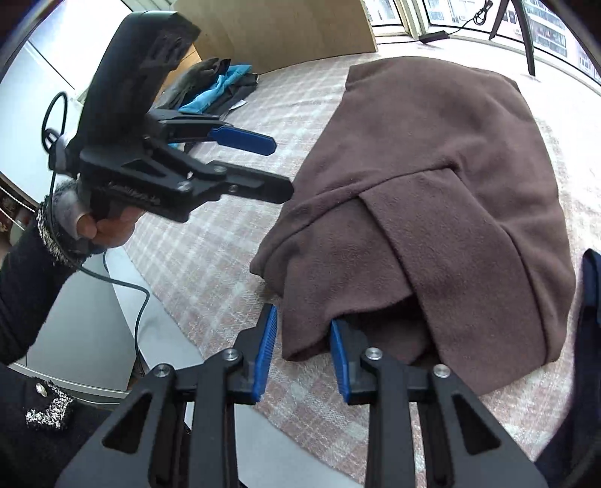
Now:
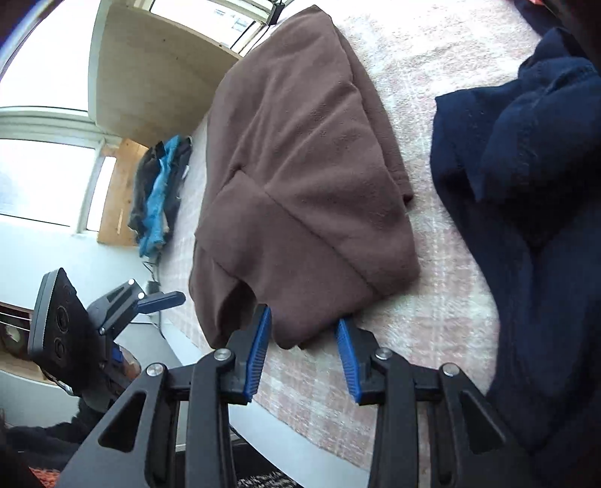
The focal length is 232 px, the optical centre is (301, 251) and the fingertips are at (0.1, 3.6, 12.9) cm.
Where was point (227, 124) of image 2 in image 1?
[432, 113]
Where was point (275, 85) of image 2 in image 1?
[507, 131]
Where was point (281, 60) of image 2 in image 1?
[504, 110]
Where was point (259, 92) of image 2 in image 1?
[480, 117]
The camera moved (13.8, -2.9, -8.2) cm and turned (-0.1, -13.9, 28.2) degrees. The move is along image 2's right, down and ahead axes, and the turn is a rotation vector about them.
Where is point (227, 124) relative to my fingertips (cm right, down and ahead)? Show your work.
In image 1: (432, 113)
Lens distortion: too large to triangulate
Depth by eye ≈ 18.9 cm
Right of the camera ≈ -7.0 cm
Down from the camera ≈ -12.0 cm
Offset = (right, down, depth) - fingertips = (-7.0, -12.0, 18.9) - (0.1, 3.6, 12.9) = (-7.1, -15.6, 6.0) cm
Between the fingers? no
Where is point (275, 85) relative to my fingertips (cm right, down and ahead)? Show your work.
In image 1: (507, 131)
Lens distortion: too large to triangulate
Depth by eye ≈ 15.2 cm
Right of the camera ≈ -2.1 cm
Down from the camera ≈ -13.5 cm
Offset = (right, down, depth) - fingertips = (-2.1, -13.5, 15.2) - (0.1, 3.6, 12.9) = (-2.2, -17.1, 2.3) cm
Between the fingers? no
